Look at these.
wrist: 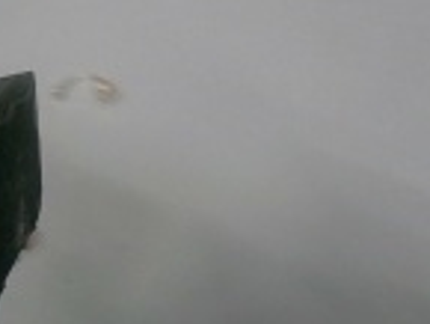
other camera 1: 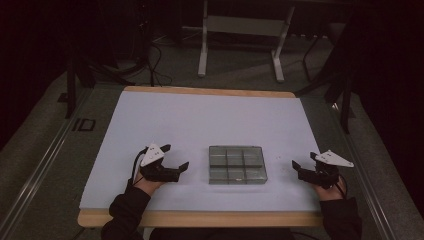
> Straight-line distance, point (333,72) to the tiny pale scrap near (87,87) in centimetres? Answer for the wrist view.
approx 7.2 centimetres
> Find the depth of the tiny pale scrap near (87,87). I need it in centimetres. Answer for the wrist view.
It's roughly 17.7 centimetres from the lens.
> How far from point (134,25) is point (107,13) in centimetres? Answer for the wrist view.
I'd say 0.9 centimetres.
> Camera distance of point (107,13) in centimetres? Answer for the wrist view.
19.3 centimetres, roughly.
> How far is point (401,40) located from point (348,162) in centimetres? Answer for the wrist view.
~5.3 centimetres
